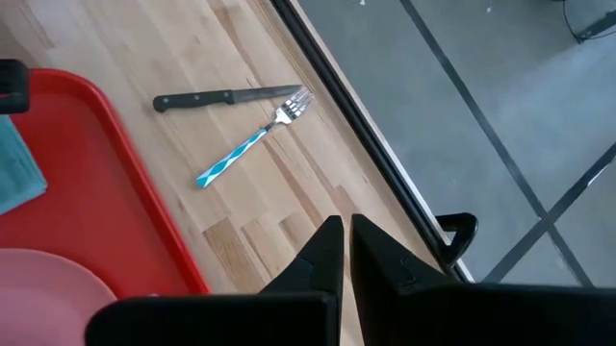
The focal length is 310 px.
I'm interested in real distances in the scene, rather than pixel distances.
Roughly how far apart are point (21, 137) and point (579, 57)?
309.2 cm

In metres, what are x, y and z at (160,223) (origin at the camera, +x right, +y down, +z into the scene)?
(-0.189, 0.059, 0.379)

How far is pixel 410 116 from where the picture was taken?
1.64 meters

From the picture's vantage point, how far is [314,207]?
458 mm

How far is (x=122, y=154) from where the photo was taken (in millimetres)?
385

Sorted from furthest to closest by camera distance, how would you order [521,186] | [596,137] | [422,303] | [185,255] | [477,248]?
1. [596,137]
2. [521,186]
3. [477,248]
4. [185,255]
5. [422,303]

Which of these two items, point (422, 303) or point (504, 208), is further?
point (504, 208)

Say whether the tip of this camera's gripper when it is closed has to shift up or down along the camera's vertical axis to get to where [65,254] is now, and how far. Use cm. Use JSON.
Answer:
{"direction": "down", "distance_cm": 7.0}

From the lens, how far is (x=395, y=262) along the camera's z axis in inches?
2.71

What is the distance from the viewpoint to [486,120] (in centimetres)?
181.7

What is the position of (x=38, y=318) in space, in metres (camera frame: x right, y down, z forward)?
(-0.289, 0.150, 0.324)

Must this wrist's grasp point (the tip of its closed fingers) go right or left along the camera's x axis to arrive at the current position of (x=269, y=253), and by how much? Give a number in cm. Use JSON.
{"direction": "left", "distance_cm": 7.3}

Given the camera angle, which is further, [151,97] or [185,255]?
[151,97]

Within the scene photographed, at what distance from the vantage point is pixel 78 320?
1.094 ft

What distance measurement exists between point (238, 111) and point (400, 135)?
4.171 feet

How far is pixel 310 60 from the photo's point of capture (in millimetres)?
508

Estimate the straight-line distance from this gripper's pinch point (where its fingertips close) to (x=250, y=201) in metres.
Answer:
0.34

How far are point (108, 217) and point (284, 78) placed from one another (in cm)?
30.7

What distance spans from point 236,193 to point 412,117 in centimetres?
140.4

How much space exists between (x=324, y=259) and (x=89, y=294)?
380 millimetres

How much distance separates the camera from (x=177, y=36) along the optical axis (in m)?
0.45

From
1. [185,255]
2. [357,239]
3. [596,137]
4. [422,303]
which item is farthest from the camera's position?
[596,137]

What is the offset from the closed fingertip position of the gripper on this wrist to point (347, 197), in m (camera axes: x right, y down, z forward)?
(0.040, 0.016, 0.369)

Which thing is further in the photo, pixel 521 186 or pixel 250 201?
pixel 521 186

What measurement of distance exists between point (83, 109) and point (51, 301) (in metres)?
0.22

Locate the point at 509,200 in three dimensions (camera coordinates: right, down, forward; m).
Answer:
(1.087, 0.142, 1.735)

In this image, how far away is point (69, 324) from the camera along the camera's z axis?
1.086 feet
